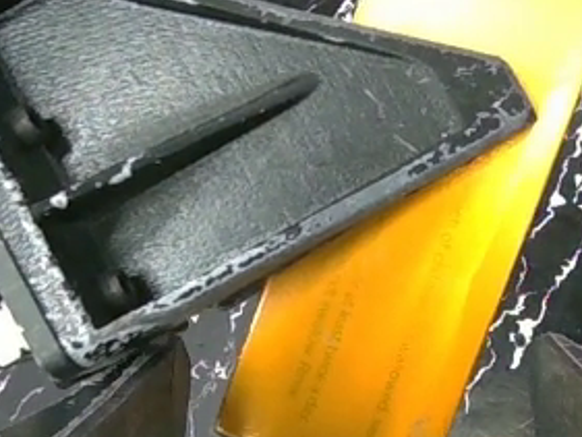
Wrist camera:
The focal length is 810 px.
Is the spot at pixel (564, 7) further away from the camera than the spot at pixel (121, 421)? (yes/no)
Yes
what's the real distance the spot at pixel (92, 152) to the spot at pixel (160, 75)
(in centimeters)
1.7 centimetres
how far away is the spot at pixel (243, 187) from the spot at pixel (3, 127)
(in centimeters)
3.8 centimetres
Quick check: how far is the spot at pixel (564, 7) from the spot at pixel (112, 330) in centimeters?
8.9 centimetres
